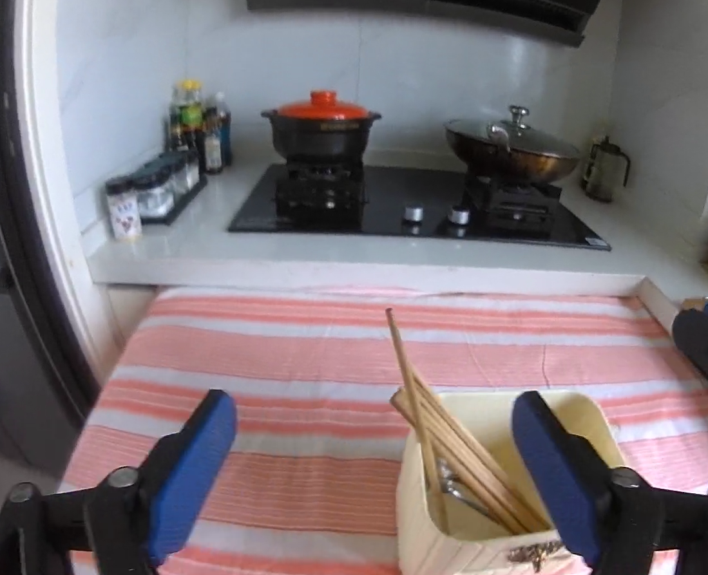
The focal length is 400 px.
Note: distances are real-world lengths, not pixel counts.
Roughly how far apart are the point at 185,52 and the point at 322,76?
15.64 inches

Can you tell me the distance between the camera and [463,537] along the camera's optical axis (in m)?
0.294

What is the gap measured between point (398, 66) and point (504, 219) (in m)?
0.524

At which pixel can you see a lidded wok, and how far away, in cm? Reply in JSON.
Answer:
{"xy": [513, 152], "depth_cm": 68.3}

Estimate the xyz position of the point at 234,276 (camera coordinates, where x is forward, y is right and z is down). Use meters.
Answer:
(0.604, -0.187, -0.017)

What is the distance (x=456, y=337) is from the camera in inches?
21.45

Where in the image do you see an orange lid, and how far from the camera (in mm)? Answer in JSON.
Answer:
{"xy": [323, 109], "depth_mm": 734}

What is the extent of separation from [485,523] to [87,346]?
27.22 inches

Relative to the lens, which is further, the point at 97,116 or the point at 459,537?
the point at 97,116

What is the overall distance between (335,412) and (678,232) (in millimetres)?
910

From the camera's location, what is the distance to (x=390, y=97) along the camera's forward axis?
3.271ft

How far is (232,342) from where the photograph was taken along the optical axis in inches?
20.17

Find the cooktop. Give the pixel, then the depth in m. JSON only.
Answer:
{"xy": [419, 210], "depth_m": 0.708}

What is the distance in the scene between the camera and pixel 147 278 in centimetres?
60.7

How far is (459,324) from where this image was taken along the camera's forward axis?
1.869 ft

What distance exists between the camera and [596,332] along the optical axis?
21.88 inches

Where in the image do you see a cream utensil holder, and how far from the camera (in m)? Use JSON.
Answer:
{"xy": [477, 551], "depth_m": 0.198}

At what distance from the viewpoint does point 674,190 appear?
73.3 centimetres

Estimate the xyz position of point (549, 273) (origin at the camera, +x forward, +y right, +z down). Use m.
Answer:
(0.613, 0.329, -0.023)

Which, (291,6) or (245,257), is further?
(291,6)

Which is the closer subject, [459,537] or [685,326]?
[459,537]
